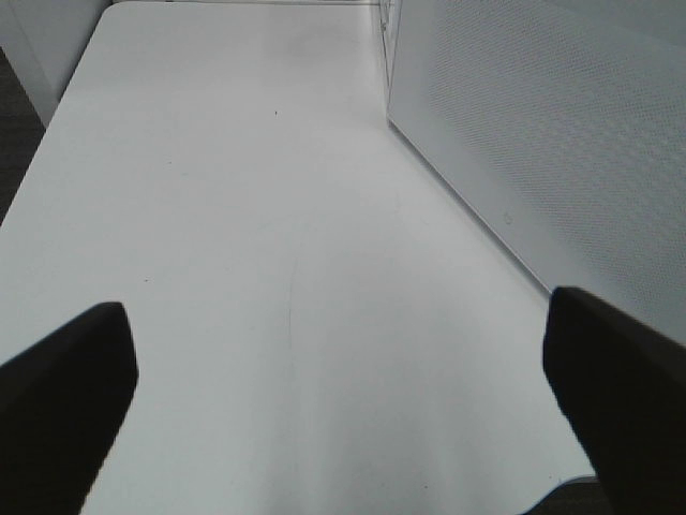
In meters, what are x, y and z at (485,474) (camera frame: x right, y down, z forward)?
(0.092, 0.154, 0.341)

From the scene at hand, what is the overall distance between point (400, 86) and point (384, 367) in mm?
261

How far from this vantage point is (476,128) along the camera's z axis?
41.9 cm

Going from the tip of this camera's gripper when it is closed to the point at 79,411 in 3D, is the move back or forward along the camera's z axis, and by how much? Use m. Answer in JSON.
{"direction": "back", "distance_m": 0.022}

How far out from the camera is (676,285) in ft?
1.015

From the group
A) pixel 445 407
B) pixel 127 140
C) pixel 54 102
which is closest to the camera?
pixel 445 407

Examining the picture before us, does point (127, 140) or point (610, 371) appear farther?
point (127, 140)

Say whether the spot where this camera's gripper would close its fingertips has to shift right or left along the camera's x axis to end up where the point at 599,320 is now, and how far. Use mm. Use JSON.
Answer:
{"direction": "right", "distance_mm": 49}

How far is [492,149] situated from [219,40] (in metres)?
0.386

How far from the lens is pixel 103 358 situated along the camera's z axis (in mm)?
107

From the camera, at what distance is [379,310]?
0.412 metres

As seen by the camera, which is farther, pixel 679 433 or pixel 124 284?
pixel 124 284

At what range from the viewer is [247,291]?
0.421 meters

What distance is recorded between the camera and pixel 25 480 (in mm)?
82

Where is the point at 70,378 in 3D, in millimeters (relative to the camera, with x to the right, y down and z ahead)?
(-48, 26, 95)

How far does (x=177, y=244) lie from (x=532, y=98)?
29.9 cm

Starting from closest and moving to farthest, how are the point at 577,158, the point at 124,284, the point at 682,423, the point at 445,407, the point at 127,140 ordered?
the point at 682,423 → the point at 577,158 → the point at 445,407 → the point at 124,284 → the point at 127,140

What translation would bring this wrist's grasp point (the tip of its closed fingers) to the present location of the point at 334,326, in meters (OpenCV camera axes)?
(-0.005, 0.039, 0.282)

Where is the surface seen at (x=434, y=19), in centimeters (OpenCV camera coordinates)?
(7.3, -16.6, 41.3)

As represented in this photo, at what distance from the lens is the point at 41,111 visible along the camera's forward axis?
0.578 m

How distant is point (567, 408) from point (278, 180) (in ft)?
1.335

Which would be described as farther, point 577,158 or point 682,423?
point 577,158

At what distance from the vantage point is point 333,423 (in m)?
0.359

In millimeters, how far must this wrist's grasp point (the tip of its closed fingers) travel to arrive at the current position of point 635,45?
254

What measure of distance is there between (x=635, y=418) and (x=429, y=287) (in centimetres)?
33.6

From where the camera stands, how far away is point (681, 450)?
0.080m

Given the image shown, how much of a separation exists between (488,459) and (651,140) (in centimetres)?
21.8
